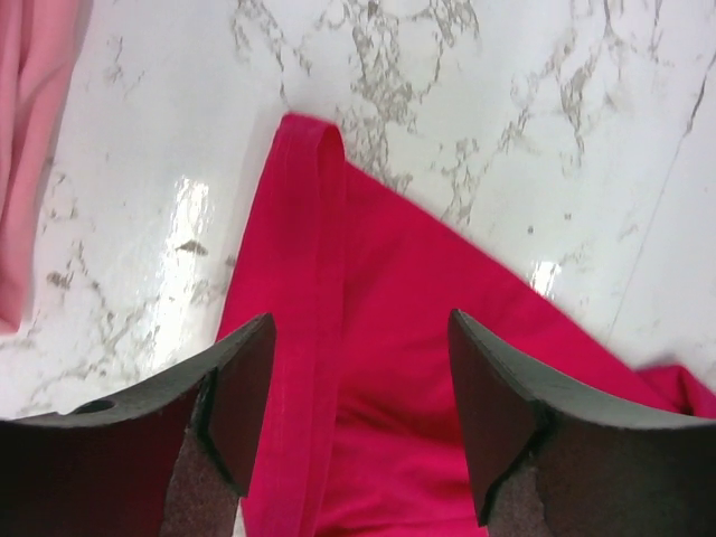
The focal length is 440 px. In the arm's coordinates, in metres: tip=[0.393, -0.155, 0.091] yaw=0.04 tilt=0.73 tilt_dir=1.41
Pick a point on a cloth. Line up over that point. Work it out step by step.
Cloth: pixel (359, 274)
Going straight down, the gripper lands at: (337, 286)
Offset right in the image ~ 0.012 m
Offset up in the image ~ 0.004 m
Image right, in the arm's axes = (cos(yaw), sin(yaw)) = (cos(0.04), sin(0.04)) = (0.999, 0.040)
Image up, in the arm's axes = (-sin(yaw), cos(yaw)) = (-0.040, 0.999)
Move = offset right * image right + offset up * image up = 0.012 * (0.999, 0.040) + 0.004 * (-0.040, 0.999) = (0.012, 0.004) m
Target = tip + move = (0.393, -0.155) + (0.012, 0.004) = (0.405, -0.151) m
Distance to move = sqrt(0.012**2 + 0.004**2) = 0.013 m
Already lined up (within 0.02 m)? 0.013 < 0.02, so yes
